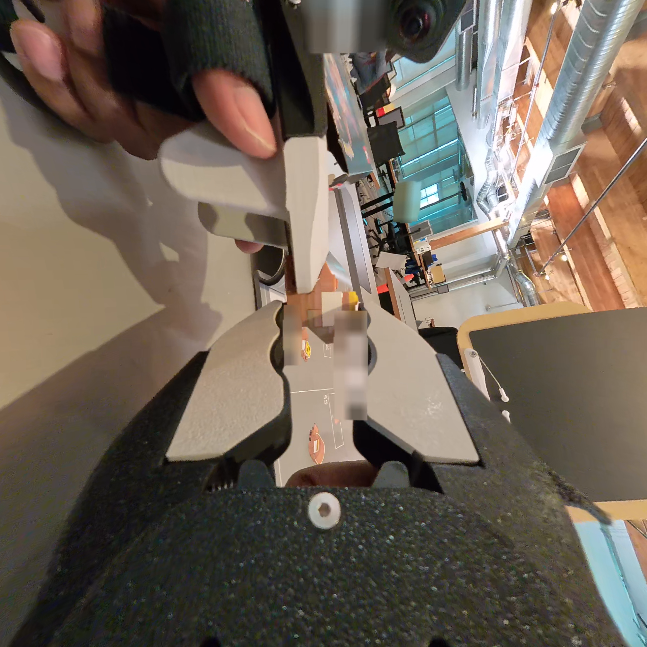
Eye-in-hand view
Prompt: Work out how far the point at (37,128) is from the point at (518,136). (Unit: mm) Digits only.
Response: 6876

Prompt: Give an estimate of the distance between the point at (67,286) and the point at (345,485). (Unit: mm) Digits only.
Response: 137

Prompt: How far is the point at (337,142) from where the picture was taken in mm? Digits only.
Response: 313

Prompt: Give an estimate of the distance between the point at (337,142) and the point at (73,49). (Unit: mm) Digits only.
Response: 264

Prompt: i need the depth for the point at (518,136)
(Unit: mm) Digits only.
Response: 4912

Prompt: Between the point at (67,286) and the point at (307,397), how much farther out is the latter in mm? Digits only.
Response: 138

